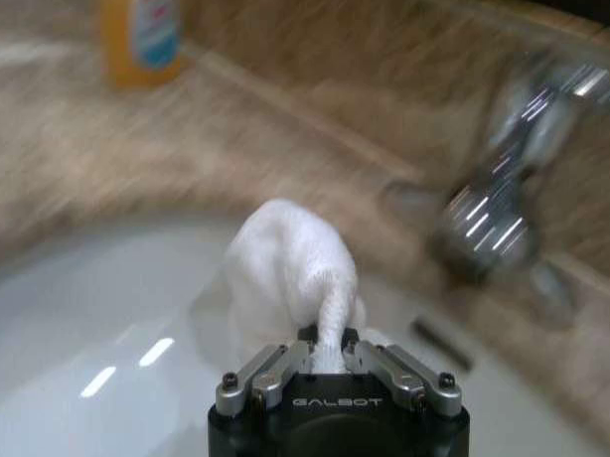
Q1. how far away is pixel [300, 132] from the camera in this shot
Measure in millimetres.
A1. around 344 mm

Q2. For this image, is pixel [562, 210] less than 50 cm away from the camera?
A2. yes

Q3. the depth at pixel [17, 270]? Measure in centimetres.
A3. around 21.2 cm

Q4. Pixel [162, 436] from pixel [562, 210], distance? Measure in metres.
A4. around 0.353 m

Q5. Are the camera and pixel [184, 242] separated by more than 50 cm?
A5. no

